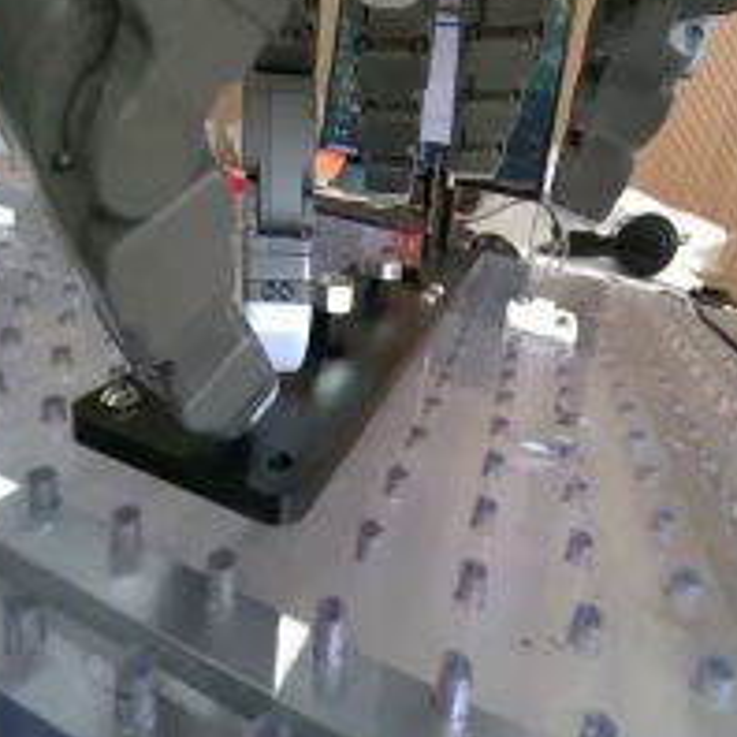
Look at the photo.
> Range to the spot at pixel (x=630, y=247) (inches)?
39 in
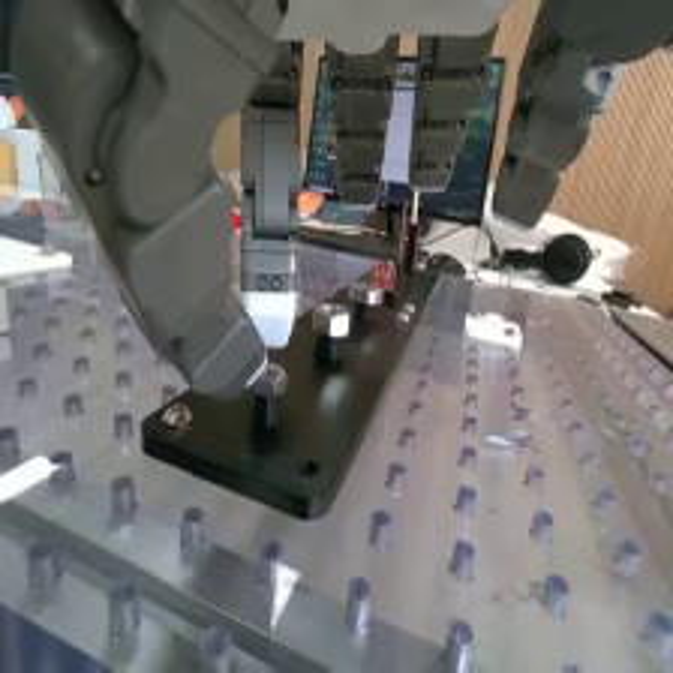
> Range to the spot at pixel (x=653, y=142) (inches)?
87 in
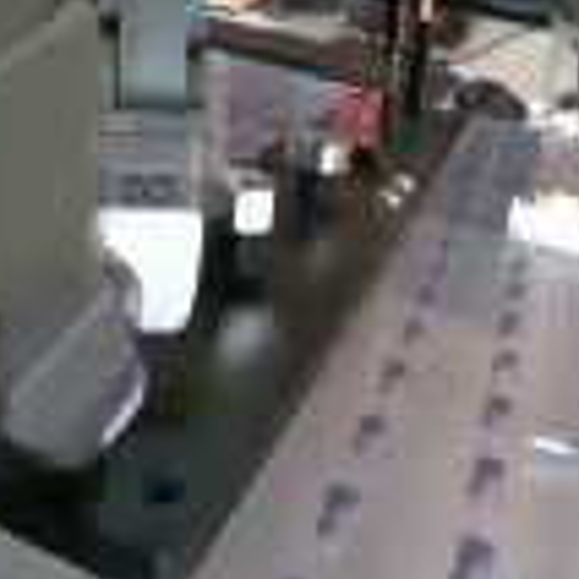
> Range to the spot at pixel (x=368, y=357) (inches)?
7 in
